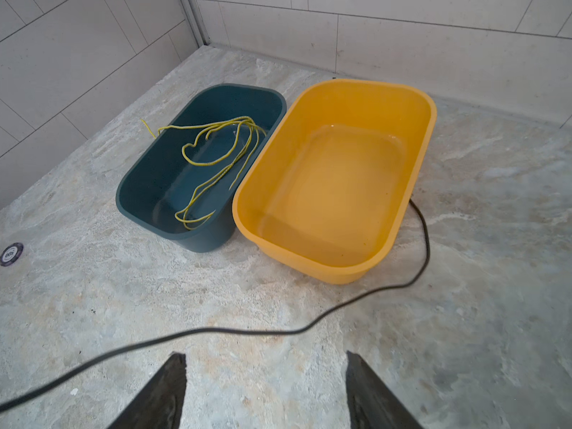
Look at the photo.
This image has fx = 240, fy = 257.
Query: What depth would a depth sensor at the camera report for pixel x=113, y=191? Give it in mm. Tell me briefly.
Result: 397 millimetres.
Query: Compute the depth of pixel x=14, y=248 in camera coordinates. Give it in mm. Tell me briefly.
Result: It's roughly 362 millimetres from the lens.
Query: What's the depth to pixel x=335, y=404? Give it in mm. Tell me briefly.
Result: I'd say 210 millimetres.
Query: What distance is there between pixel x=370, y=187 and pixel x=28, y=273? Give it in mm. Tell me briefly.
Result: They're about 519 millimetres apart.
Query: Which object, pixel x=28, y=273 or pixel x=120, y=407, has more distance to the camera? Tell me briefly.
Result: Pixel x=28, y=273 is the more distant one.
Query: Pixel x=370, y=187 is how far from the camera? Give it in mm. Tell me briefly.
Result: Its depth is about 317 millimetres.
Query: What distance separates pixel x=276, y=167 from the camera? Give it in mm. Tell me briefly.
Result: Its depth is about 321 millimetres.
